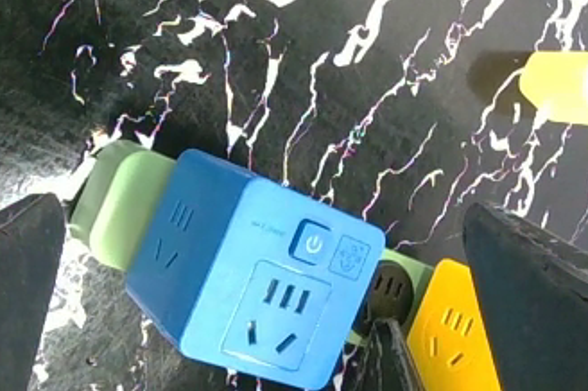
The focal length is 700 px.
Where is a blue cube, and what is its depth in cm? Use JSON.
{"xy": [248, 273], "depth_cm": 21.5}
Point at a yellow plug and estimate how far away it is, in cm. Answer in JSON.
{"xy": [447, 341], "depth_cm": 30.2}
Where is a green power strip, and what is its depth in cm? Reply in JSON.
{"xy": [129, 176], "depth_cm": 27.0}
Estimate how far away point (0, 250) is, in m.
0.12
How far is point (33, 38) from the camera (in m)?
0.27
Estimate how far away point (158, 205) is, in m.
0.26
